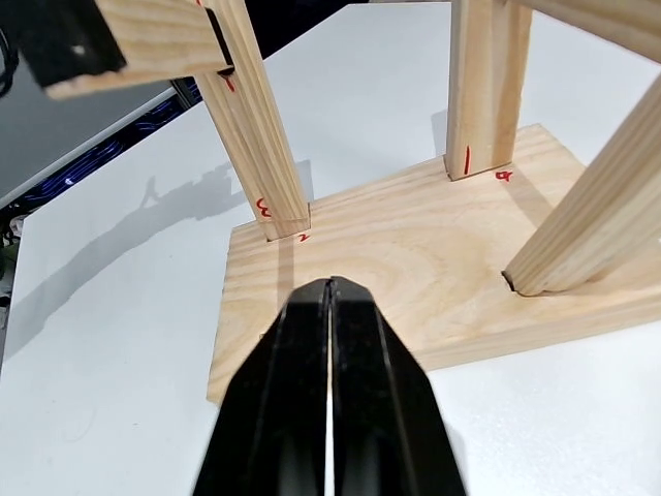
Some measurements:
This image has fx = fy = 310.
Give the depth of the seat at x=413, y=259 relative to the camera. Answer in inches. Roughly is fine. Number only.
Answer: 7
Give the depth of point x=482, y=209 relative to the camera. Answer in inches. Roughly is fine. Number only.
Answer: 7
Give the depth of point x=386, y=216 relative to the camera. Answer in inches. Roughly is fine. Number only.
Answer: 8
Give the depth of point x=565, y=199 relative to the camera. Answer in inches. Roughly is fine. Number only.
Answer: 4
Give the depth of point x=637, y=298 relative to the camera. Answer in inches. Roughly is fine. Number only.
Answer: 5
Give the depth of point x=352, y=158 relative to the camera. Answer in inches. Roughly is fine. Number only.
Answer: 12
